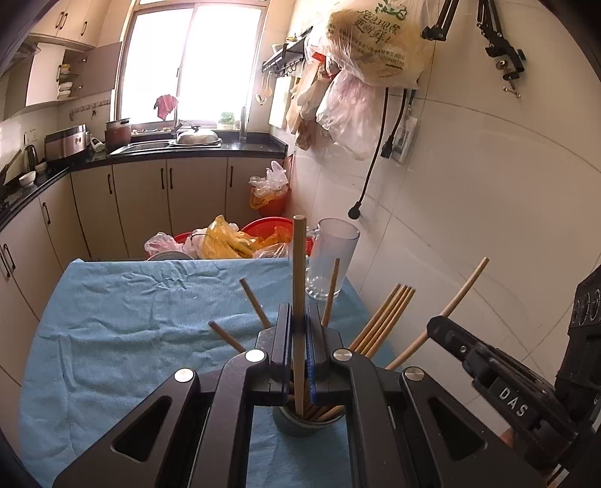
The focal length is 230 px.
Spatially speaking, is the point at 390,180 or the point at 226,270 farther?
the point at 390,180

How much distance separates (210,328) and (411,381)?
14.16 inches

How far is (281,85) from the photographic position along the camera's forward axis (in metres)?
1.245

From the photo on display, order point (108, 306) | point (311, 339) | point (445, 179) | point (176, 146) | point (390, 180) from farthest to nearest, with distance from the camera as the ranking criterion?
point (176, 146) → point (390, 180) → point (445, 179) → point (108, 306) → point (311, 339)

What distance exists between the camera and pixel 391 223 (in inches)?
21.30

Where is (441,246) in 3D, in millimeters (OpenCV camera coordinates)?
(287, -8, 402)

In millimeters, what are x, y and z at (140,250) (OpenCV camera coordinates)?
(-1087, -1, 1321)

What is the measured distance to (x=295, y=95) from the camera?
0.931 metres

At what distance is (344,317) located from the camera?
17.11 inches

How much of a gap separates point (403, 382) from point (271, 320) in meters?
0.347

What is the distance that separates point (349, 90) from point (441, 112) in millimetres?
253

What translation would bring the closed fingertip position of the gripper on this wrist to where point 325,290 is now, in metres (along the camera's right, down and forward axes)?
(0.055, 0.047, 0.334)

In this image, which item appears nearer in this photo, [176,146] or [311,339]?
[311,339]

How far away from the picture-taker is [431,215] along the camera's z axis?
0.421m

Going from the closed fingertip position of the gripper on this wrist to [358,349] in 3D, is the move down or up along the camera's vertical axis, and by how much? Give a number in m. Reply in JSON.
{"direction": "down", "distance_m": 0.069}

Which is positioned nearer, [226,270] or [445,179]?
[445,179]

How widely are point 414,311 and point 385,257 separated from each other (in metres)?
0.162

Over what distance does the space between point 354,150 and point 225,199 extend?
1.000m

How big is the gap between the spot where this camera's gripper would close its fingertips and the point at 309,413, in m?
0.140

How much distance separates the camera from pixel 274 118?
137.9 centimetres

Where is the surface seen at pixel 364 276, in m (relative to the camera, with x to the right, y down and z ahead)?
(0.194, 0.076, 0.656)

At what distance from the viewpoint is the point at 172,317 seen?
13.83 inches

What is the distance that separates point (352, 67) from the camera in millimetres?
378

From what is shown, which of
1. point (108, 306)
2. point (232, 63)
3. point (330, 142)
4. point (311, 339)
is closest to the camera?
point (311, 339)

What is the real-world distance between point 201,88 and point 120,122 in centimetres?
67.2

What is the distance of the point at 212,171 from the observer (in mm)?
1227

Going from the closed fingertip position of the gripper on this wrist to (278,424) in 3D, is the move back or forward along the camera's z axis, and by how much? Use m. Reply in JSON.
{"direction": "forward", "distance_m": 0.102}
